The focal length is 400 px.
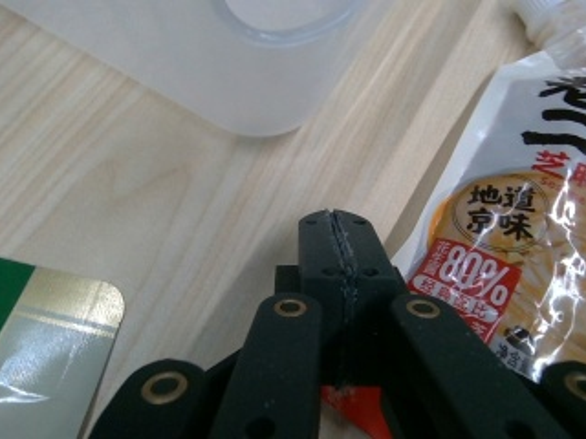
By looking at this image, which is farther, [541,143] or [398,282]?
[541,143]

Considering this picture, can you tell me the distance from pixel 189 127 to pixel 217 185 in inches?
0.90

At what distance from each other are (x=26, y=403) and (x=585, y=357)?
0.447ft

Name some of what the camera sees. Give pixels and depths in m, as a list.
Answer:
- sauce pouch (568, 211): 0.104 m

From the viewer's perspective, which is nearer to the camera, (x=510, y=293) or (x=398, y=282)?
(x=398, y=282)

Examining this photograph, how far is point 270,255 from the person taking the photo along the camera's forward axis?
0.382 ft

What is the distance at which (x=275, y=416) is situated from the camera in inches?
1.88

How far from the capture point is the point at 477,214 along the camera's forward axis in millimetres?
108

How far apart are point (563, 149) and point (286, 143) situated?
8.1cm

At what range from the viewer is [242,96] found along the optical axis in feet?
0.374

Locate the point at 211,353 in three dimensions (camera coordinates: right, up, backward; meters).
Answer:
(-0.022, -0.036, -0.107)

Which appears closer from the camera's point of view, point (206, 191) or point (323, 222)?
point (323, 222)

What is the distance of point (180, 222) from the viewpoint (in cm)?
11.8

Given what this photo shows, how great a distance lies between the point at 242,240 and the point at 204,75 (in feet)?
0.161

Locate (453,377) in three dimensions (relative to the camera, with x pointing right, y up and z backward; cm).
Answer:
(2.2, -2.1, -5.3)

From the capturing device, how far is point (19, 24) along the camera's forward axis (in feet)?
0.456

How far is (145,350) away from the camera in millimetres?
106

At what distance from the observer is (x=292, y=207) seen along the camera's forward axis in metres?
0.122
